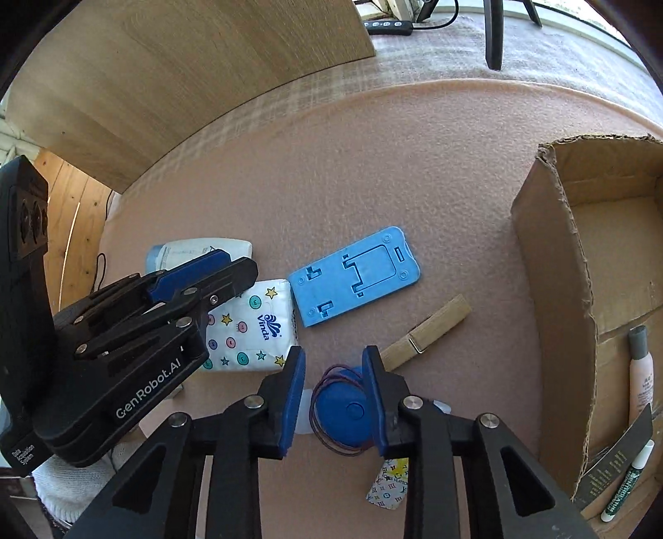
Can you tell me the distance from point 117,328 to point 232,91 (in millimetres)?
283

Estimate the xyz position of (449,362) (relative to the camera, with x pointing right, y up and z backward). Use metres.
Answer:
(0.064, -0.041, -0.126)

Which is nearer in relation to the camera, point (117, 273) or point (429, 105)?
point (429, 105)

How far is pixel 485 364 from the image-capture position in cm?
11.7

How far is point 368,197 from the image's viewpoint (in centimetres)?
15.7

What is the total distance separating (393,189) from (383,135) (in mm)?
48

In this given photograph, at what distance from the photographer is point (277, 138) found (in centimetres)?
20.0

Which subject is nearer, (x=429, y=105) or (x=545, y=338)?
(x=545, y=338)

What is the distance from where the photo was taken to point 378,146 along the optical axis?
159 mm

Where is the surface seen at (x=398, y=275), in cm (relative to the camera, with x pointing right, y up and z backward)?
(3.6, 0.7, -13.9)

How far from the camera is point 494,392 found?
112 millimetres

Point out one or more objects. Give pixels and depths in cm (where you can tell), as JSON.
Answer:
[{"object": "blue disc", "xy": [339, 409], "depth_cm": 13.5}, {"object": "cardboard box", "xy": [555, 248]}]

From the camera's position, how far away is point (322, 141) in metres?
0.178

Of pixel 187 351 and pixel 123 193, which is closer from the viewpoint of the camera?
pixel 187 351

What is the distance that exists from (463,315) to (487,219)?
0.058 m

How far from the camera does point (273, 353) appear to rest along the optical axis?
14.3 cm

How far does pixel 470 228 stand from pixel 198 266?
0.165 m

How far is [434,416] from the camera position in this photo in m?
0.069
